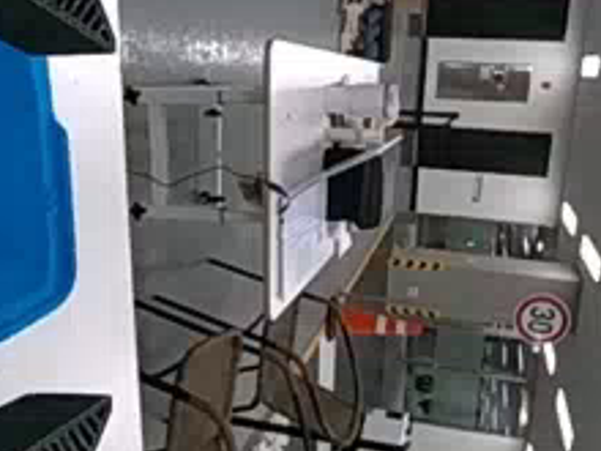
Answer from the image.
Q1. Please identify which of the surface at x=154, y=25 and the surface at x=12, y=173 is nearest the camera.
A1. the surface at x=12, y=173

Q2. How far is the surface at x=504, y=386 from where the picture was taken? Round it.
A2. 10.7 m

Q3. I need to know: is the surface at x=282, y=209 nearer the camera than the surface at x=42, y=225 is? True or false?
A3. false

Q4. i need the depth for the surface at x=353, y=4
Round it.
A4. 4.8 m

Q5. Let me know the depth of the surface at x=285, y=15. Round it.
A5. 3.5 m

